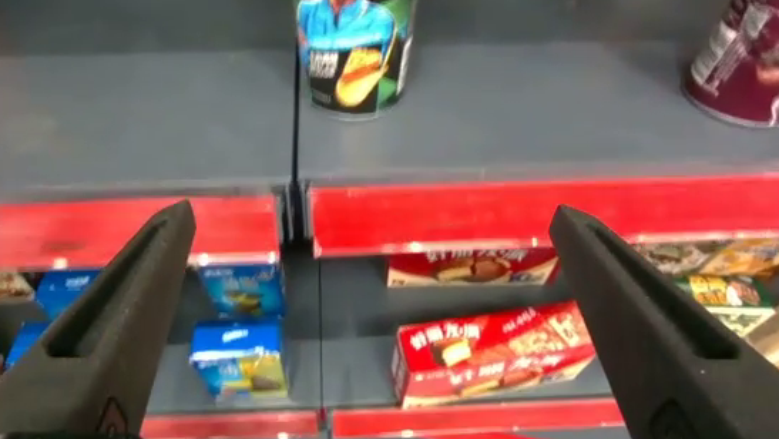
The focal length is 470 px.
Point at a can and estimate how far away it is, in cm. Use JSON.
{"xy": [355, 9], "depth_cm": 25.0}
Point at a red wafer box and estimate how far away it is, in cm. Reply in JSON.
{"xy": [479, 355], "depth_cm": 52.8}
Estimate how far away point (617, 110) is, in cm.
30.9
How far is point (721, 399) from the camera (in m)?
0.069
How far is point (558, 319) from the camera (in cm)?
54.8
